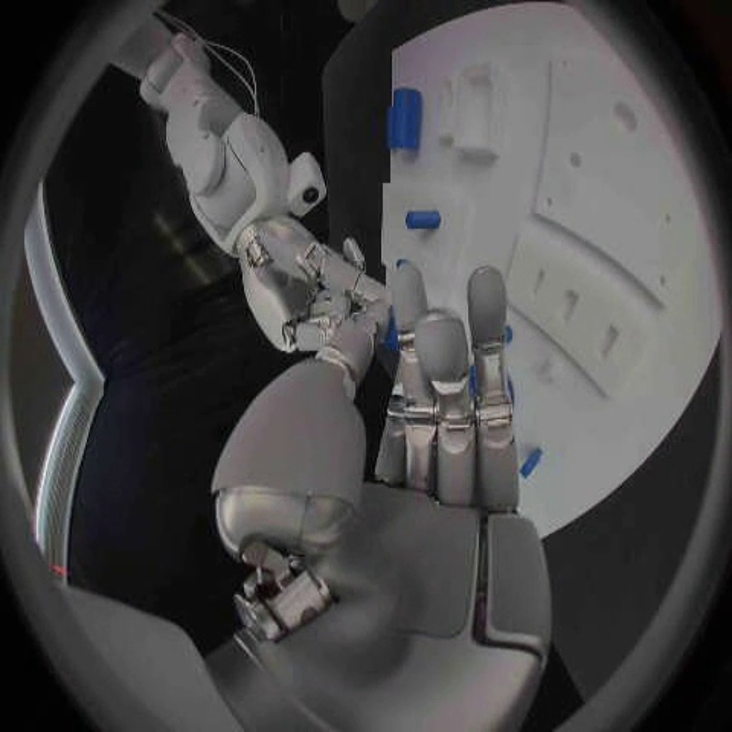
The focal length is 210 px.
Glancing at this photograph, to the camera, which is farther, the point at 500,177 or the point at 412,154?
the point at 412,154

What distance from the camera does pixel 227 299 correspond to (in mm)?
1366

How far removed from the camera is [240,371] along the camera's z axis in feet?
3.268

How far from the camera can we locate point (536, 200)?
108mm

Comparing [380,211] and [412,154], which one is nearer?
[412,154]

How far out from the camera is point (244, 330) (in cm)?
124.8

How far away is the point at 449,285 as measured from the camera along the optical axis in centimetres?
21.6

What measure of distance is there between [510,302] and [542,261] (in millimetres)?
42

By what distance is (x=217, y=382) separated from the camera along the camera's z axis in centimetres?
92.5

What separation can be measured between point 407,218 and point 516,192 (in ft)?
0.330

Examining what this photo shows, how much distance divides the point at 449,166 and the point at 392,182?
10.7 centimetres

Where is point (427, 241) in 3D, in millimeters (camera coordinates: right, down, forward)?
(66, -114, 220)

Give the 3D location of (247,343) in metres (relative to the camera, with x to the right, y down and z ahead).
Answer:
(-0.748, -0.107, 1.154)

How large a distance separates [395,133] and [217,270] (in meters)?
1.560

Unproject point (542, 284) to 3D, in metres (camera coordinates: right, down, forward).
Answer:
(0.133, -0.050, 0.124)

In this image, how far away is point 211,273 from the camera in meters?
1.202

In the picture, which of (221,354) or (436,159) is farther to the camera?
(221,354)

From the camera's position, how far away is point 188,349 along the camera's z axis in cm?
111.7

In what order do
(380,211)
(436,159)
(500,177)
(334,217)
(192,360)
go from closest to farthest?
(500,177) < (436,159) < (380,211) < (334,217) < (192,360)

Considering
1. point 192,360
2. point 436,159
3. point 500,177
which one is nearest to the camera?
point 500,177

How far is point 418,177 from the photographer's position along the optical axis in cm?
21.0

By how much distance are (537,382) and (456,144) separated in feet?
0.595

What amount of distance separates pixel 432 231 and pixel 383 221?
10.4 cm
